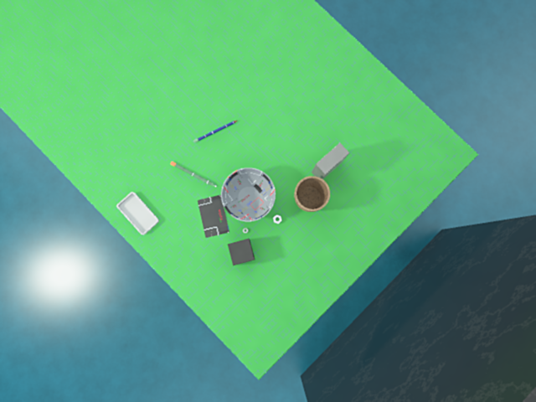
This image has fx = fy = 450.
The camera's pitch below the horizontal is 83 deg.
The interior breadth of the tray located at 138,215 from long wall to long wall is 4.3 centimeters.
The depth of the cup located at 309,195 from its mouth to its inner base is 7.2 centimeters.
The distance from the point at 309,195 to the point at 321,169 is 10.0 centimeters.
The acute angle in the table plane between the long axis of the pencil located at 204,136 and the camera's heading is 63 deg.
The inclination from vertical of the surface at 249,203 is 88 deg.
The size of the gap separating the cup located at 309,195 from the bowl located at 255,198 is 4.0 centimeters.
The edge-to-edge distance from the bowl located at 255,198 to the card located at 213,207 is 2.3 centimeters.
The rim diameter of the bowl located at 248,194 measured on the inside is 10.9 centimeters.
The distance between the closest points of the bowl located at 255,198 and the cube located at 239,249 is 3.5 centimeters.
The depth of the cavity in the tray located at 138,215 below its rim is 1.0 centimeters.
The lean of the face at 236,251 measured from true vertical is 90 deg.
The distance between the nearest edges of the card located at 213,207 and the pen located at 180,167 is 1.8 centimeters.
